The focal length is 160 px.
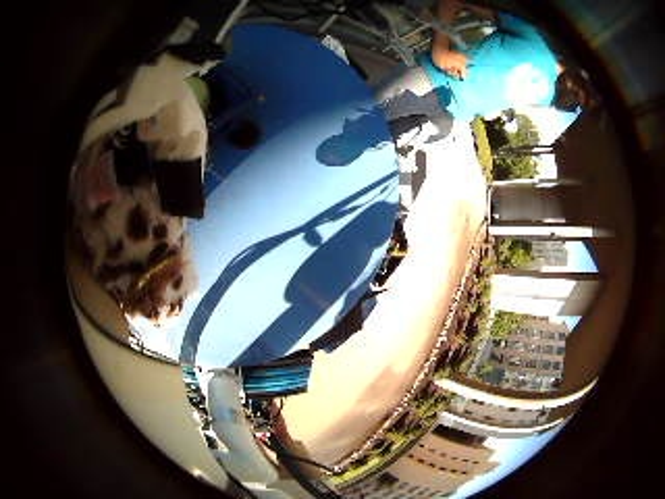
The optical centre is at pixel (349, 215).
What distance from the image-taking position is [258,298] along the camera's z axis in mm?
291

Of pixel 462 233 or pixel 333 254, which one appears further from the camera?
pixel 462 233

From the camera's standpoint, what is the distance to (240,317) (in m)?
0.263

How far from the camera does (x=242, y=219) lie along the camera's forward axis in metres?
0.271

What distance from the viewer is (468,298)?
12.997 feet

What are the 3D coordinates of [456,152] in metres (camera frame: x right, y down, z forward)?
(3.061, -2.198, 3.599)

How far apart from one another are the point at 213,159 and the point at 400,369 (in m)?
3.489

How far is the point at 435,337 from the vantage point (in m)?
3.030

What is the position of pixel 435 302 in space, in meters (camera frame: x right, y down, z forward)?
(1.776, 1.477, 2.772)

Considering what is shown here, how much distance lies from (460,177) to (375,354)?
4.560 meters

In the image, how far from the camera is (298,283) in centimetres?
34.9

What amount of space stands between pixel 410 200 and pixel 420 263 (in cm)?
169.0

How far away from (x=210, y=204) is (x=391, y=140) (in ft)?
2.051

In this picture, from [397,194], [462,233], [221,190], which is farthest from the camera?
[462,233]

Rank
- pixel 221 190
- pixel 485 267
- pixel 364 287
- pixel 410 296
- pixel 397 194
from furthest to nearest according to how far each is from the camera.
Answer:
1. pixel 485 267
2. pixel 410 296
3. pixel 397 194
4. pixel 364 287
5. pixel 221 190

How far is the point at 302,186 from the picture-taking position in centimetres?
34.8

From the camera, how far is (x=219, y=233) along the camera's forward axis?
0.244 meters

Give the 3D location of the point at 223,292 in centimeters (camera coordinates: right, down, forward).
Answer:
(-25.0, 12.3, 24.5)

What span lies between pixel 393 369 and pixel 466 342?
362.6cm

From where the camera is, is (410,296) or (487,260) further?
(487,260)

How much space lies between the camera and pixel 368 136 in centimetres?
47.7

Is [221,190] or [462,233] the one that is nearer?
[221,190]

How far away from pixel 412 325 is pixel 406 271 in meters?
1.075
